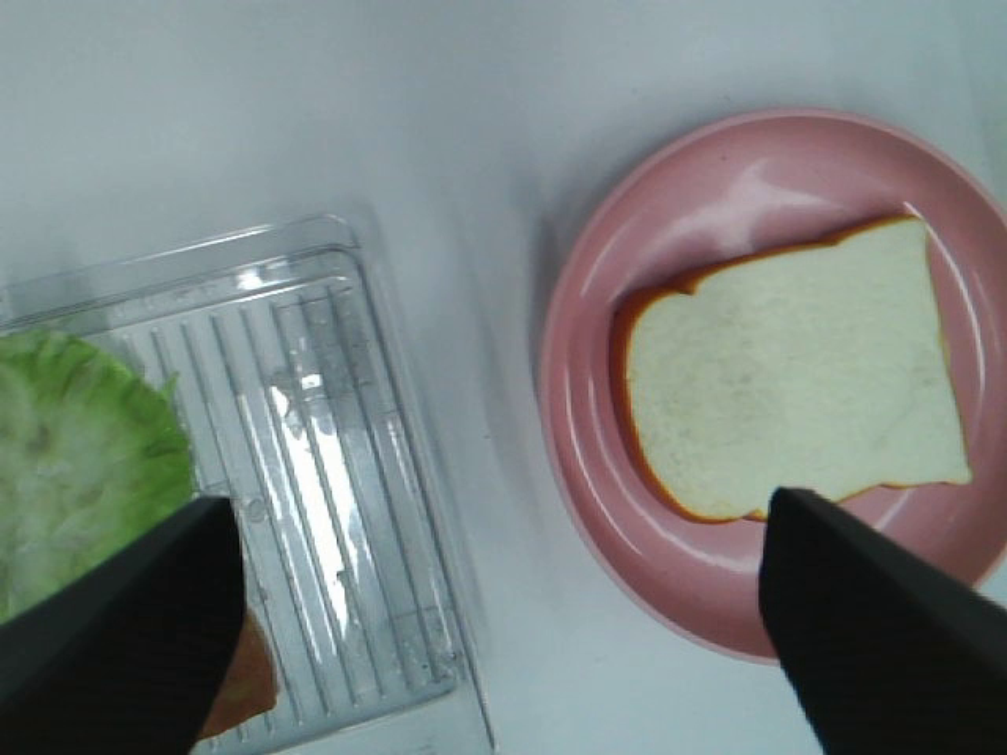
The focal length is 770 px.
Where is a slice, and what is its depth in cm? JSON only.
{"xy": [774, 368], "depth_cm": 29.8}
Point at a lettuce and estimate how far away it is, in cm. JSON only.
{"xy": [96, 463], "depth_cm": 27.2}
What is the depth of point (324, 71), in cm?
29.8
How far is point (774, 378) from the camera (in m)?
0.298
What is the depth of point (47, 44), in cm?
28.3
